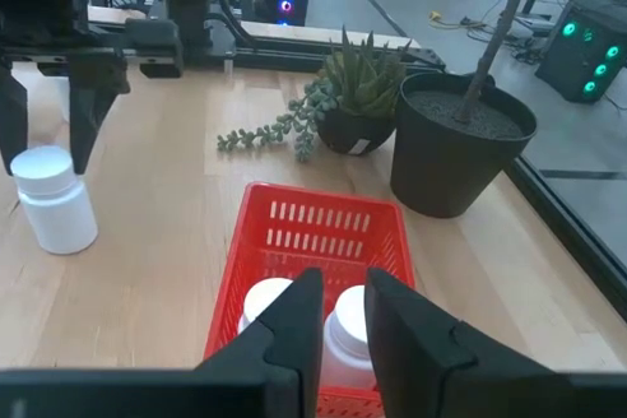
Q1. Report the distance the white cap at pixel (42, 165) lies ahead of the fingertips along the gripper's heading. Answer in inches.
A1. 6.4 inches

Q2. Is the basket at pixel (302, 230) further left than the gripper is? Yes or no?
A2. yes

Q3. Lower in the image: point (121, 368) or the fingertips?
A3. point (121, 368)

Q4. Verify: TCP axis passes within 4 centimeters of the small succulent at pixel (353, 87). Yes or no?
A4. no

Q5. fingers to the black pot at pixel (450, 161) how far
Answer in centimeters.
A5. 26.9 centimeters

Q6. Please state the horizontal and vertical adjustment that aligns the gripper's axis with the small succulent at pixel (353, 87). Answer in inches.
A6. right: 1.4 inches; up: 1.7 inches

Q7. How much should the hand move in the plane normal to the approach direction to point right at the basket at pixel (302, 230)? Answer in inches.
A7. left: 0.5 inches; down: 2.2 inches

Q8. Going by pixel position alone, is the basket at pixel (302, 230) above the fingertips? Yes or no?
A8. yes

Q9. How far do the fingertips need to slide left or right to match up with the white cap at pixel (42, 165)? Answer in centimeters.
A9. left: 17.7 centimeters

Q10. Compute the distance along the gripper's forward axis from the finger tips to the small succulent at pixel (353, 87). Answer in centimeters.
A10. 31.6 centimeters

